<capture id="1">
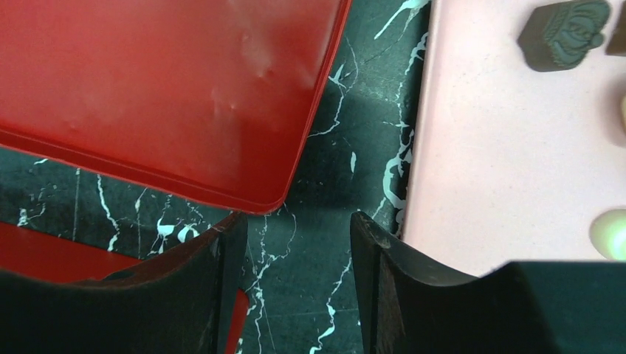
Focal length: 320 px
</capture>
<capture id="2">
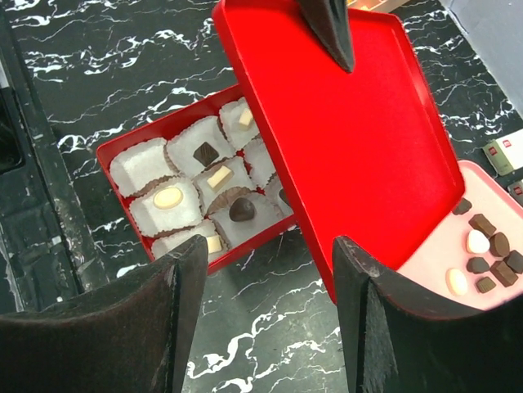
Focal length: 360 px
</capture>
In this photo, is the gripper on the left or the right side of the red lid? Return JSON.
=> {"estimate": "left"}
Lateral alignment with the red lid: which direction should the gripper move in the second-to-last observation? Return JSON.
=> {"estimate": "left"}
